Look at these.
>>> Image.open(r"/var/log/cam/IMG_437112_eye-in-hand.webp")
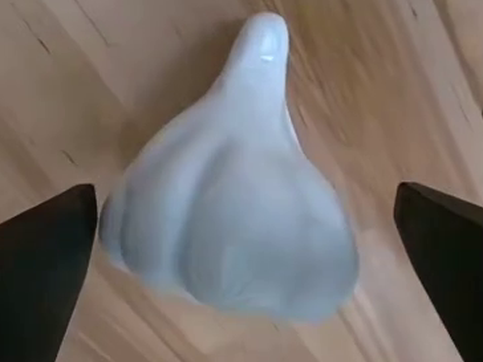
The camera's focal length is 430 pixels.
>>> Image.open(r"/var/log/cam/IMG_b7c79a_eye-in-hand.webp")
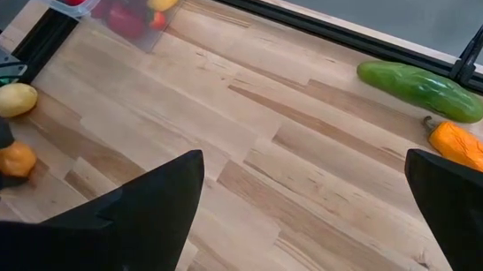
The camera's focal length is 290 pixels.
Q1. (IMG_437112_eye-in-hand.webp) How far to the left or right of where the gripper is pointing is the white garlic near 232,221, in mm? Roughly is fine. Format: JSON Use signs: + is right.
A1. {"right_mm": -6}

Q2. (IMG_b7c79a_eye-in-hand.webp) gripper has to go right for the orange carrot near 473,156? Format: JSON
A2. {"estimate": true}

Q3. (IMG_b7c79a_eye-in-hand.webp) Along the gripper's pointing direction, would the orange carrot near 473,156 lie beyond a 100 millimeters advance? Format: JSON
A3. {"estimate": true}

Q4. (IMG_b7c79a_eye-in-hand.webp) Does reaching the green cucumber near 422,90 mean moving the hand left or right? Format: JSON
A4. {"estimate": "right"}

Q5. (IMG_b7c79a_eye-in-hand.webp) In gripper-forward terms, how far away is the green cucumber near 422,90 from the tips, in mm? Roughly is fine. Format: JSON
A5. {"estimate_mm": 254}

